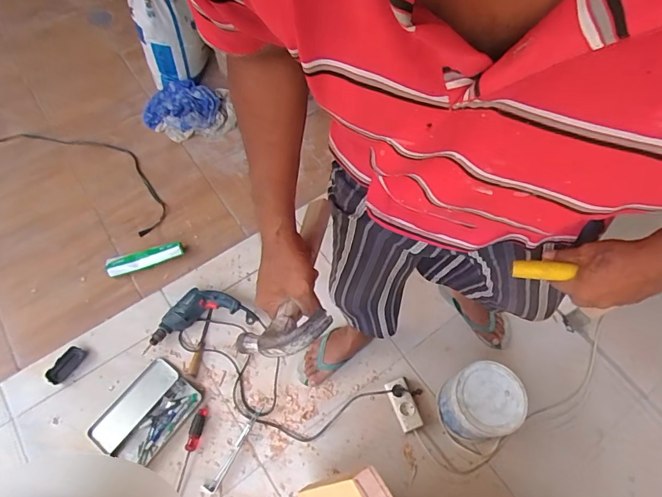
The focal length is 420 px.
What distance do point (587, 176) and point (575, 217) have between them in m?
0.068

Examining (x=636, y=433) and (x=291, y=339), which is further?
(x=636, y=433)

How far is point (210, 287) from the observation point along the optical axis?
135.5 centimetres

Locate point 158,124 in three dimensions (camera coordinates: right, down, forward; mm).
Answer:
(-694, -498, 1700)

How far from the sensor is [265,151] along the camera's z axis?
48.7 centimetres

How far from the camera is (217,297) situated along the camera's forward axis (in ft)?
4.193

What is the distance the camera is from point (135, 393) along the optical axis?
1.220 meters

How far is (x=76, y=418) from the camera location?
46.77 inches

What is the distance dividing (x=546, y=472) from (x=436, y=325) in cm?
48.3

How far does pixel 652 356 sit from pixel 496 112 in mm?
1385

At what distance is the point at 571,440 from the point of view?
1193 millimetres

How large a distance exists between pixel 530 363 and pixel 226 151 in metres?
1.303

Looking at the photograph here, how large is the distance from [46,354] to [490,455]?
1.324m

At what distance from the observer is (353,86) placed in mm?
310

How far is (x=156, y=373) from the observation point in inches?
48.60

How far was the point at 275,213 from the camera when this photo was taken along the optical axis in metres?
0.511

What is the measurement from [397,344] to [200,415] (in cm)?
60.4

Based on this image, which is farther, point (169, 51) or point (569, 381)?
point (169, 51)

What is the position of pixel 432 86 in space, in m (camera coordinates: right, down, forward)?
(0.064, -0.101, 0.265)

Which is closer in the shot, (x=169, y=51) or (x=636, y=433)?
(x=636, y=433)

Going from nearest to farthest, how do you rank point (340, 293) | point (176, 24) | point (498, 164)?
point (498, 164) → point (340, 293) → point (176, 24)

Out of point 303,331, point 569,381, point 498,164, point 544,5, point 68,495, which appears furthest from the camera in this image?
point 569,381

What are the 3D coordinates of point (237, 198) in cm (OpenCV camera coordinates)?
(-34.4, -18.2, 155.1)
